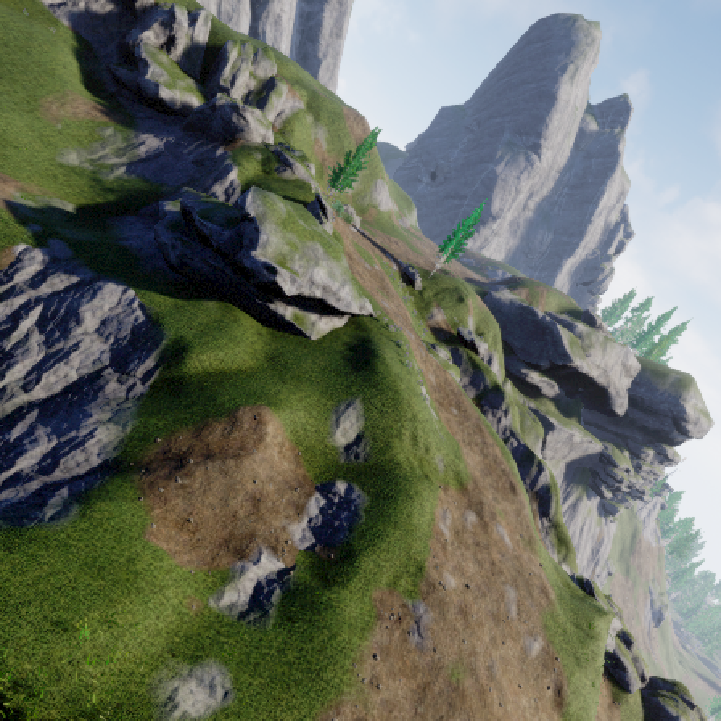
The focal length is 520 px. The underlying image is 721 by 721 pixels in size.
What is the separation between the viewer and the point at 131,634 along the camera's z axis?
53.7 ft

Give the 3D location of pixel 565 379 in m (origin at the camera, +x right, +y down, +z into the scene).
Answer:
(28.86, 3.14, 75.14)

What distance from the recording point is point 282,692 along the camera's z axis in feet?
56.5

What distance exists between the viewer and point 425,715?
763 inches

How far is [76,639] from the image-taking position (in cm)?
1520

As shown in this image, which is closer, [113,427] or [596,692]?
[113,427]

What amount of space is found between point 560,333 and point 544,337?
2.00 metres

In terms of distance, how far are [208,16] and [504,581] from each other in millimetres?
69163

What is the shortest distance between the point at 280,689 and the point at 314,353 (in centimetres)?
2211

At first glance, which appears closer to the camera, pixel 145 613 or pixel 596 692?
pixel 145 613

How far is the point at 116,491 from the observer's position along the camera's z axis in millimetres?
21638

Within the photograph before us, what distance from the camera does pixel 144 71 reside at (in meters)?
55.5

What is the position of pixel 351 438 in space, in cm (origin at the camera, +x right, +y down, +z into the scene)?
(-59, 503, 3188)

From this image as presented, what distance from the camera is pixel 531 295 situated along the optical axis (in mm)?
79838

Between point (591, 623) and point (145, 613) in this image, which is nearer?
point (145, 613)

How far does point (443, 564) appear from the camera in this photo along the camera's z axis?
1054 inches

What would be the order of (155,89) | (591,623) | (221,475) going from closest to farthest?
(221,475) < (591,623) < (155,89)

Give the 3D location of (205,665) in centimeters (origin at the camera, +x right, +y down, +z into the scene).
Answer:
(-554, 1094, 1694)

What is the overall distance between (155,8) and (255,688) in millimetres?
70857

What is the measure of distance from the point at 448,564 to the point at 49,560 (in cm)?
1918

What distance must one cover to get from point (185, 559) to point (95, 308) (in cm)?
1827

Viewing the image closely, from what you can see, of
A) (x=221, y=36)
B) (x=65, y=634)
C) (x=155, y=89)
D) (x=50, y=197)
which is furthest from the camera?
(x=221, y=36)

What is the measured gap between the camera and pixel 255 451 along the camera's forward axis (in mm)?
26873
